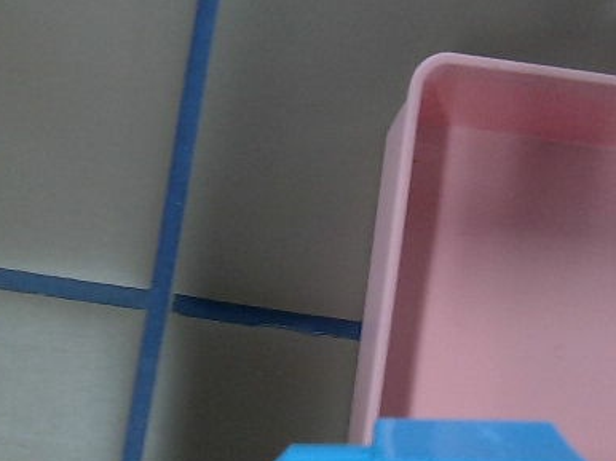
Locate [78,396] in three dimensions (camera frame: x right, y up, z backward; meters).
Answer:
(-0.113, -0.082, -0.372)

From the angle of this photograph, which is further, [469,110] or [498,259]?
[498,259]

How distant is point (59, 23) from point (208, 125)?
0.08 metres

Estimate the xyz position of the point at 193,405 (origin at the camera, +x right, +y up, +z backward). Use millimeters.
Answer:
(-57, -89, -374)

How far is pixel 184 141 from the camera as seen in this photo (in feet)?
1.22

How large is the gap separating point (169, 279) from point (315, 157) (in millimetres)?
95

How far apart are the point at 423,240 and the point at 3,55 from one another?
0.22 metres

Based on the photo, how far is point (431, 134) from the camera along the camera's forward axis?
14.80 inches

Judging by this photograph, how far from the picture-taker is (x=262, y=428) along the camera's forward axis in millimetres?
375

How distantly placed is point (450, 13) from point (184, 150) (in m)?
0.15

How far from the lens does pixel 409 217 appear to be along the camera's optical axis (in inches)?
14.79

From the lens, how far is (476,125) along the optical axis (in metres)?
0.37

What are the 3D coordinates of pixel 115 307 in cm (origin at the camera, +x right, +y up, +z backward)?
(-9.4, -3.8, -37.2)

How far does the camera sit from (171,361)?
14.70 inches

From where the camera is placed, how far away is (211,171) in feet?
1.22

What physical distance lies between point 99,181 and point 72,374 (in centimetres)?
9.6

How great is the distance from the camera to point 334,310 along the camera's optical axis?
376 millimetres

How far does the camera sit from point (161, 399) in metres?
0.37

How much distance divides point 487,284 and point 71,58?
0.766 ft
